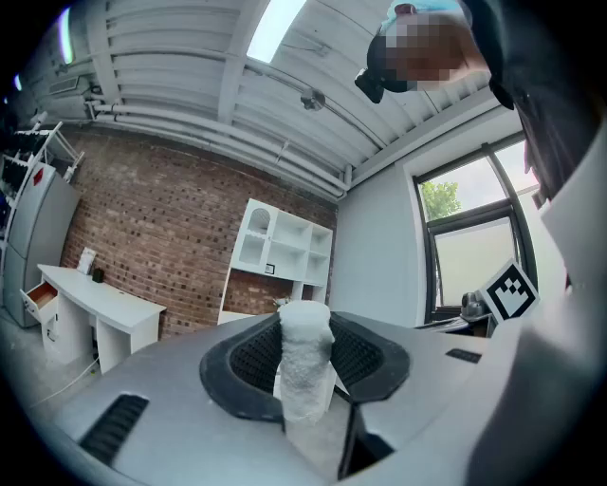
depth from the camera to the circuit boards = not in frame
